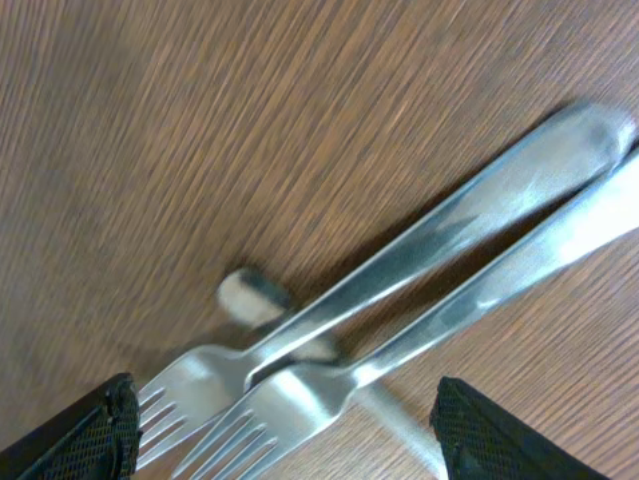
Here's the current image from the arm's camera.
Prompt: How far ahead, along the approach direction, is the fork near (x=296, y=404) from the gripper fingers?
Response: 4.1 cm

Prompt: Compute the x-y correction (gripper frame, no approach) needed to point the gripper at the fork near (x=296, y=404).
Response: right 0.4 cm and down 4.4 cm

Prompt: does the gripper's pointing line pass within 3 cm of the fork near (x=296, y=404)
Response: nope

